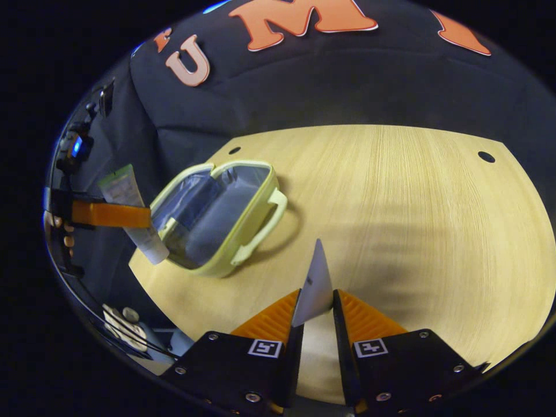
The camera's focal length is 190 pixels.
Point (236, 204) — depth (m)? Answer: Roughly 0.436 metres from the viewpoint.
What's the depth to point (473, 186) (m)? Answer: Its depth is about 0.217 metres.
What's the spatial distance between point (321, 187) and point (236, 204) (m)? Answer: About 0.200 metres.
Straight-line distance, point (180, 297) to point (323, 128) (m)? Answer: I'd say 0.690 metres.
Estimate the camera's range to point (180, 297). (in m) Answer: I'd estimate 0.337 metres.
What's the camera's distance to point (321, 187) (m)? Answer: 0.386 metres or so.
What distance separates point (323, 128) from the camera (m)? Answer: Roughly 0.570 metres.
